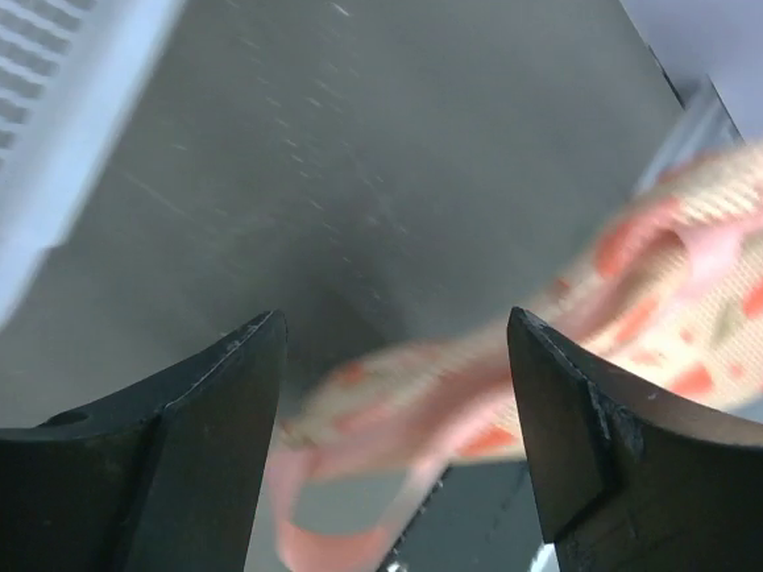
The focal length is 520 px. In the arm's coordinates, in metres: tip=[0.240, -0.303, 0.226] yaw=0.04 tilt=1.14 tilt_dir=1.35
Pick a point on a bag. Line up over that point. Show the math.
Bag: at (684, 294)
Where the gripper would land: (238, 344)
Gap right in the image ≈ 0.077 m
Gap up in the image ≈ 0.009 m
Image right, in the arm's axes = (cos(yaw), sin(yaw)) = (cos(0.04), sin(0.04)) = (0.999, 0.040)
Image up, in the arm's axes = (-sin(yaw), cos(yaw)) = (-0.040, 0.999)
Move = gap right × image right + gap up × image up = 0.077 × (0.999, 0.040) + 0.009 × (-0.040, 0.999) = (0.077, 0.012) m
Goal = tip + move = (0.240, -0.303) + (0.077, 0.012) = (0.317, -0.291) m
Length of the move = √(0.077² + 0.012²) = 0.078 m
Already lined up (within 0.02 m)? 0.078 ≥ 0.02, so no
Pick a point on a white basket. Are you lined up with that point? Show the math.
White basket: at (70, 19)
Where the gripper would land: (238, 344)
Gap right in the image ≈ -0.112 m
Gap up in the image ≈ 0.184 m
Image right, in the arm's axes = (cos(yaw), sin(yaw)) = (cos(0.04), sin(0.04)) = (0.999, 0.040)
Image up, in the arm's axes = (-sin(yaw), cos(yaw)) = (-0.040, 0.999)
Move = gap right × image right + gap up × image up = -0.112 × (0.999, 0.040) + 0.184 × (-0.040, 0.999) = (-0.119, 0.179) m
Goal = tip + move = (0.240, -0.303) + (-0.119, 0.179) = (0.121, -0.124) m
Length of the move = √((-0.119)² + 0.179²) = 0.215 m
Lined up (within 0.02 m)? 0.215 ≥ 0.02, so no
